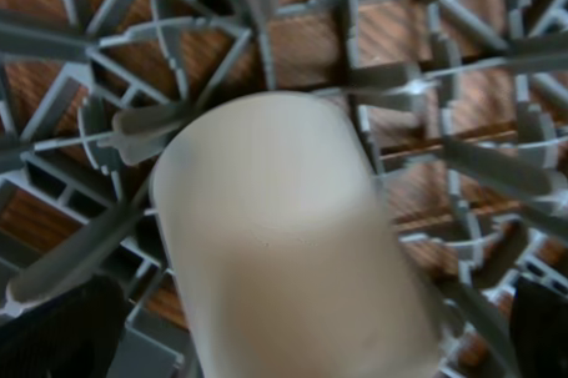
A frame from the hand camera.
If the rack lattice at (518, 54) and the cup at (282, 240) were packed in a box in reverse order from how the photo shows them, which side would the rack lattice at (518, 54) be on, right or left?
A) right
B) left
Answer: B
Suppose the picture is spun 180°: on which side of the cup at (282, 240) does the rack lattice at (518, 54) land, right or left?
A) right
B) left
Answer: B
